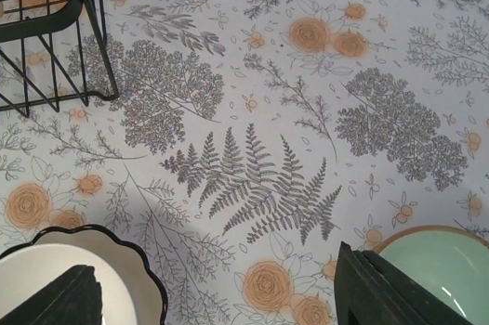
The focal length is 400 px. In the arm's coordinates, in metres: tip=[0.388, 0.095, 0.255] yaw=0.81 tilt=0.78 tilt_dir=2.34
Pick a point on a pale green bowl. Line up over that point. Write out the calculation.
Pale green bowl: pixel (468, 273)
Spot straight below the gripper: (207, 286)
Error right in the image ~ 0.180 m
Error up in the image ~ 0.007 m
Image right, in the arm's axes = (cos(yaw), sin(yaw)) = (cos(0.81), sin(0.81)) = (0.689, 0.724)
Image up, in the arm's axes = (-sin(yaw), cos(yaw)) = (-0.724, 0.689)
Move = error right * image right + error up * image up = 0.180 * (0.689, 0.724) + 0.007 * (-0.724, 0.689) = (0.119, 0.135) m
Target = tip + move = (0.388, 0.095) + (0.119, 0.135) = (0.507, 0.230) m
Distance to move = sqrt(0.119**2 + 0.135**2) = 0.180 m
Lined up before the move (within 0.02 m)? 0.180 >= 0.02, so no
